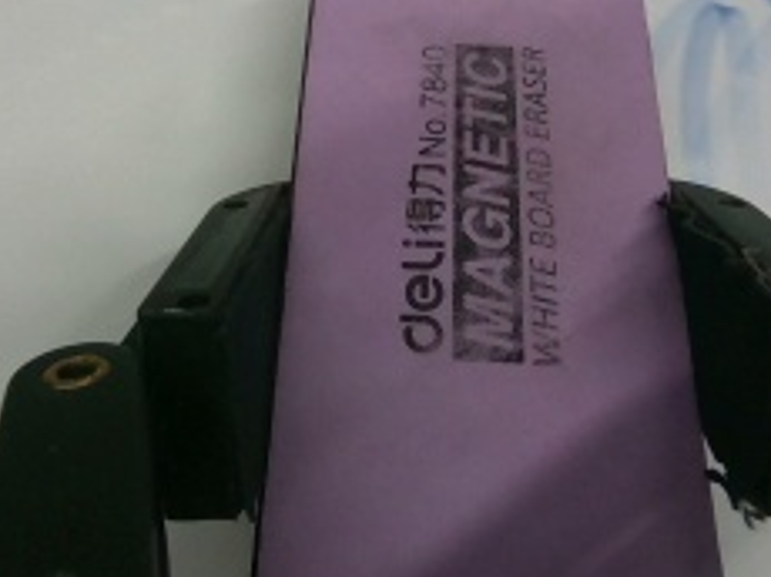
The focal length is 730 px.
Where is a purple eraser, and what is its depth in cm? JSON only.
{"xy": [487, 484], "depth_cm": 7.6}
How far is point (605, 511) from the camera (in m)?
0.076
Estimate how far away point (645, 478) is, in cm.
7.7
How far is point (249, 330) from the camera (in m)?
0.072
